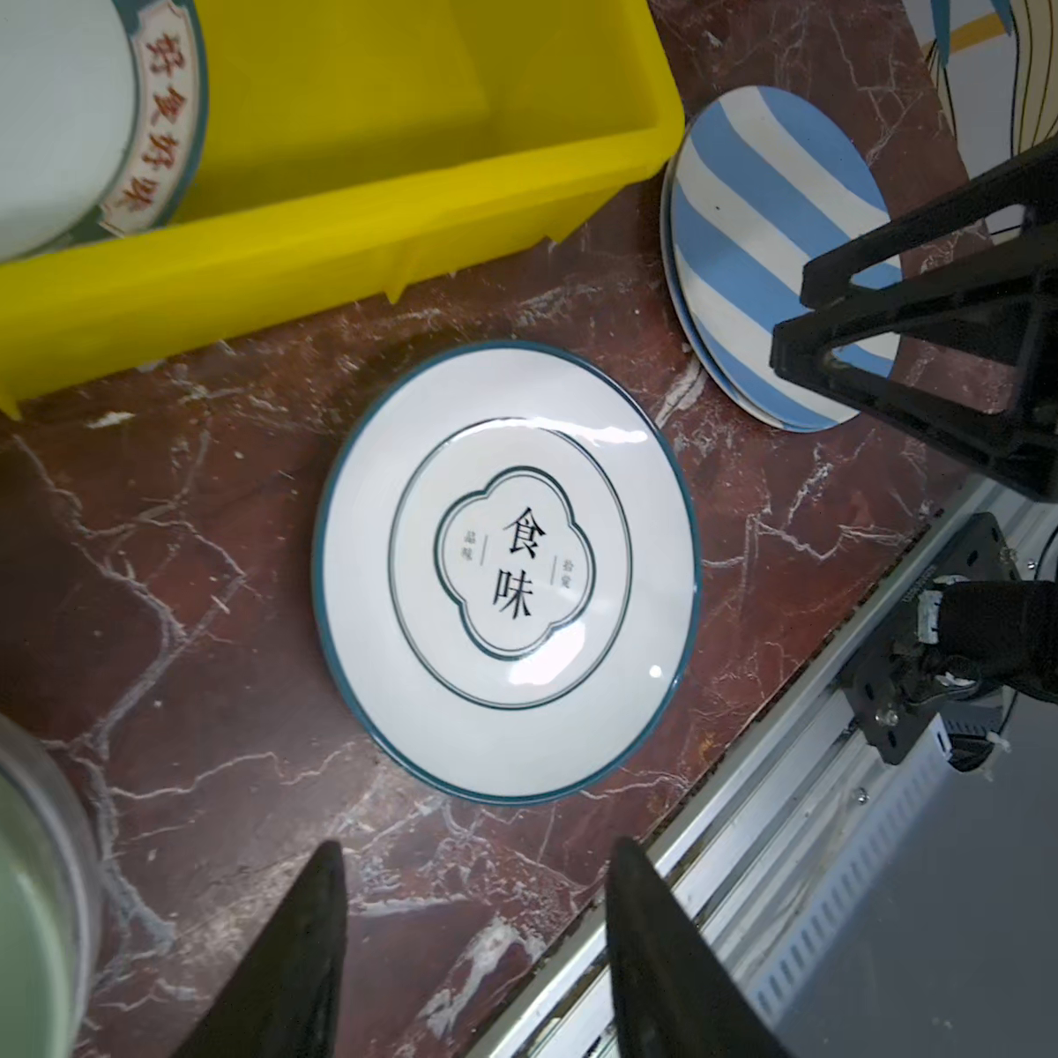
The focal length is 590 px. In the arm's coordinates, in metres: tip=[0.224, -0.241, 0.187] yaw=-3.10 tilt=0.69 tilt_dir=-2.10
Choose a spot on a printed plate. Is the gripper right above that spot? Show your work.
Printed plate: at (506, 567)
Going straight down, the gripper lands at: (300, 696)
Offset right in the picture: about 0.096 m
Offset up in the picture: about 0.053 m
Picture right, in the arm's axes = (cos(yaw), sin(yaw)) = (cos(-3.10), sin(-3.10)) = (-0.999, -0.042)
Picture up, in the arm's axes = (-sin(yaw), cos(yaw)) = (0.042, -0.999)
Move = offset right * picture right + offset up * picture up = 0.096 * (-0.999, -0.042) + 0.053 * (0.042, -0.999) = (-0.094, -0.057) m
Goal = tip + move = (0.224, -0.241) + (-0.094, -0.057) = (0.130, -0.298) m
Length of the move = sqrt((-0.094)^2 + (-0.057)^2) = 0.110 m
Lined up (within 0.02 m)? 0.110 >= 0.02, so no
